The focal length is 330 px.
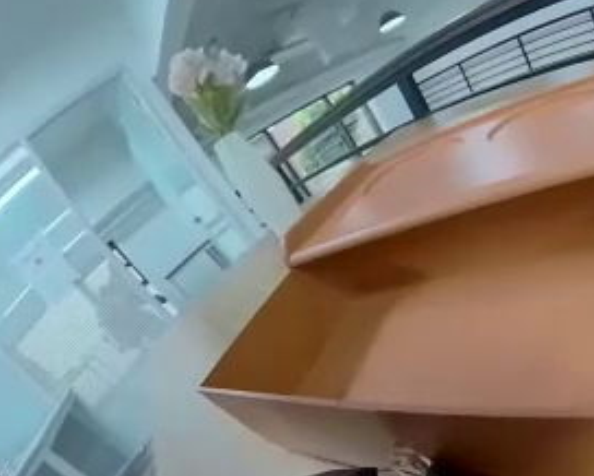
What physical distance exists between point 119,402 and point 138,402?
16.5cm

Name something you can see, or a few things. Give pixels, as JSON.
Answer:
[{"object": "drawer", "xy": [571, 322]}]

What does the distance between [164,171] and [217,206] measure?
2.648 feet

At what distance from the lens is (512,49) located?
18.737 ft

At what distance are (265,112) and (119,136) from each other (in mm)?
3403

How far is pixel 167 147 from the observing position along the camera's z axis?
3211 millimetres

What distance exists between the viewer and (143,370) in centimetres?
271.3

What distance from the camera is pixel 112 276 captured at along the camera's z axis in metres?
2.760

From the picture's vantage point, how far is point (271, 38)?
18.235 ft

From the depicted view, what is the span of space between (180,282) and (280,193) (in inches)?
168.56

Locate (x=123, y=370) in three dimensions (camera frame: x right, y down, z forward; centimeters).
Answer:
(-151.0, 102.8, 265.2)

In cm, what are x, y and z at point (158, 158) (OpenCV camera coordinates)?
(-142.4, -82.4, 350.7)

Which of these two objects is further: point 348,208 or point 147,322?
point 147,322

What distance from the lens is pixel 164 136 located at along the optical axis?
10.131 ft

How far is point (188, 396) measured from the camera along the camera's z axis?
1.343 ft

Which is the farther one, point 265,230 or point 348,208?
point 265,230

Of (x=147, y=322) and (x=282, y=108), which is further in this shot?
(x=282, y=108)

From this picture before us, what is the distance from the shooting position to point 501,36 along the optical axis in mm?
5788
